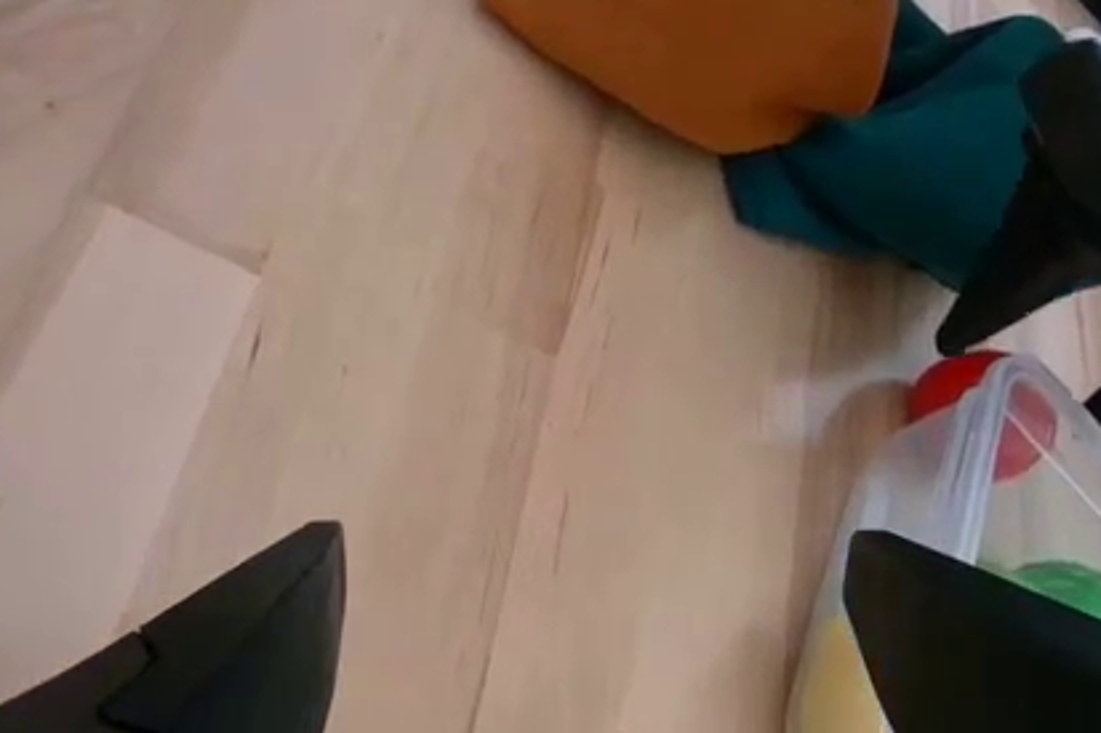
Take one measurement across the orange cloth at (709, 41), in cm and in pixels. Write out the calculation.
Actual span ≈ 12.2 cm
Edges: (529, 41), (889, 41)
Span in the image = 889 - 529 = 360 px
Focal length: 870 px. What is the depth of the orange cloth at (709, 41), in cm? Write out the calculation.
Depth = focal length * actual span / span in the image = 870 * 12.2 / 360 = 29.5 cm
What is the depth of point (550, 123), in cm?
30.7
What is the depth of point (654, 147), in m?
0.332
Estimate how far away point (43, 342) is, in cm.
20.0
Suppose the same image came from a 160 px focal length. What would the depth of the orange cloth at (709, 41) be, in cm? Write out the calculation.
Depth = focal length * actual span / span in the image = 160 * 12.2 / 360 = 5.4 cm
